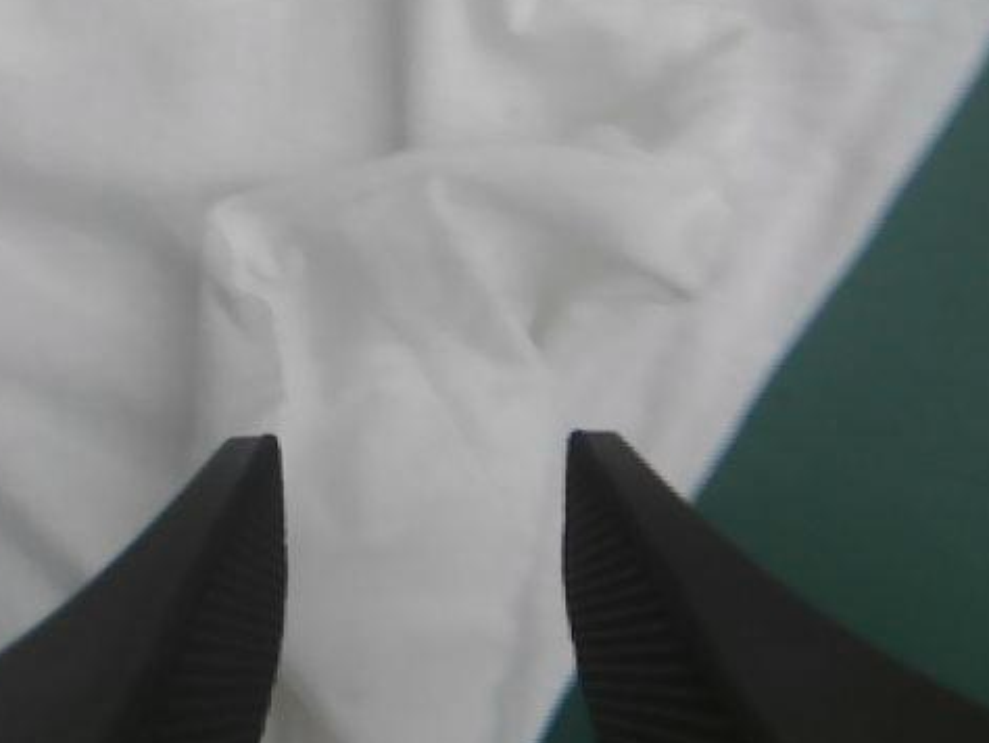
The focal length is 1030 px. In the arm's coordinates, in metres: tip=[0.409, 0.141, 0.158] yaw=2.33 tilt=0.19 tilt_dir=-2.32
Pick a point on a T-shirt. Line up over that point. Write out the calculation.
T-shirt: at (424, 266)
Going straight down, the gripper lands at: (412, 334)
Error right in the image ≈ 0.002 m
Error up in the image ≈ 0.013 m
Image right, in the arm's axes = (cos(yaw), sin(yaw)) = (cos(2.33), sin(2.33)) = (-0.688, 0.725)
Image up, in the arm's axes = (-sin(yaw), cos(yaw)) = (-0.725, -0.688)
Move = error right · image right + error up · image up = 0.002 · (-0.688, 0.725) + 0.013 · (-0.725, -0.688) = (-0.011, -0.007) m
New position = tip + move = (0.409, 0.141) + (-0.011, -0.007) = (0.398, 0.134) m
Distance to move = √((-0.011)² + (-0.007)²) = 0.013 m
Lined up already (within 0.02 m)? 0.013 < 0.02, so yes
